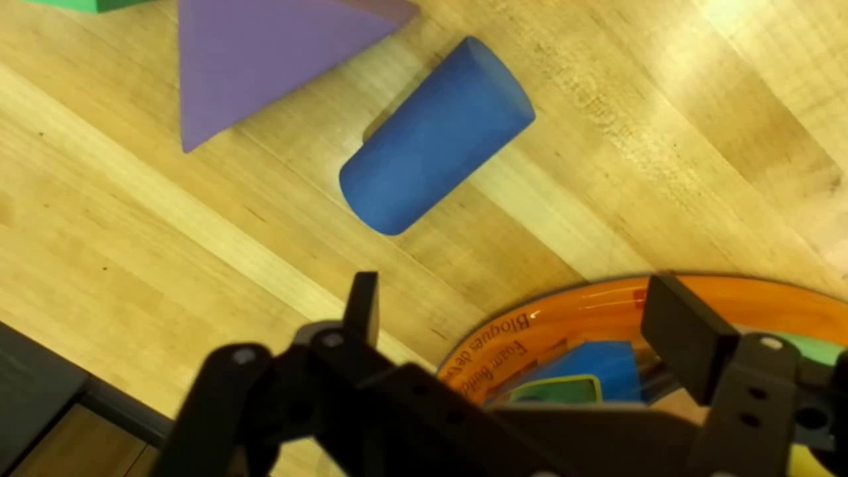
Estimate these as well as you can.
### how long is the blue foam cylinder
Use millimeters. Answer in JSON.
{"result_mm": 81}

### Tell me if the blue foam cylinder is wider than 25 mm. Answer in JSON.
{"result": true}

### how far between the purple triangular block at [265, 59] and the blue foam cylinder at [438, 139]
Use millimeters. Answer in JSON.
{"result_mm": 66}

